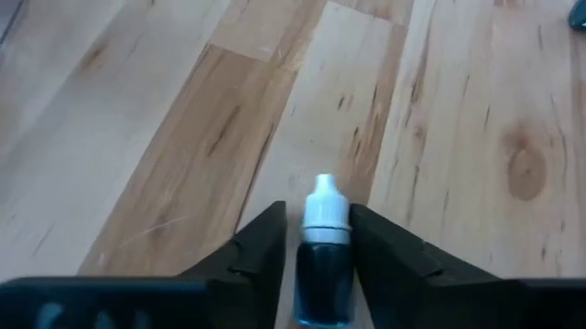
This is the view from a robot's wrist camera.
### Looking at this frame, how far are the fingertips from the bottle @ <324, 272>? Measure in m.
0.028 metres

